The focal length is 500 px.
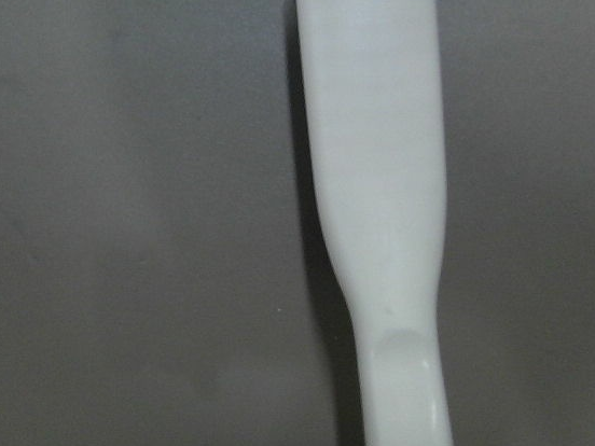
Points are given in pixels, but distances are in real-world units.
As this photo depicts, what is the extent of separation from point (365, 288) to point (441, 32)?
0.348 feet

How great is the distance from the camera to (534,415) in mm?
205

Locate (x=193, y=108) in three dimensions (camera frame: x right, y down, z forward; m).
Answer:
(-0.042, -0.046, 0.200)

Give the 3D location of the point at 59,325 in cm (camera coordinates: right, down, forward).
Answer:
(-9.8, 4.2, 20.7)

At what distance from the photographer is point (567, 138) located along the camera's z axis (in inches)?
7.77

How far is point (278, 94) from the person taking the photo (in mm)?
199

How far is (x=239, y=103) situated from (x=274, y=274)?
70 millimetres

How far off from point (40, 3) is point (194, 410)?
0.18m

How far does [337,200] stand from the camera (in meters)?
0.17

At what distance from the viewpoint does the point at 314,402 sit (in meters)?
0.21

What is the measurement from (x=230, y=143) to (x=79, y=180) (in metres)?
0.06

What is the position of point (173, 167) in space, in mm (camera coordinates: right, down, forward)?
(-50, -22, 202)

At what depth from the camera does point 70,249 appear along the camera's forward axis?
20.5 cm

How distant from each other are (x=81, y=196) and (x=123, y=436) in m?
0.10

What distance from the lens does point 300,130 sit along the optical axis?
0.654ft

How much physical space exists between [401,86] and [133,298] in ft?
0.44

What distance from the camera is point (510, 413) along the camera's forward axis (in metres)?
0.20

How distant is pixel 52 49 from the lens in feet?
0.66
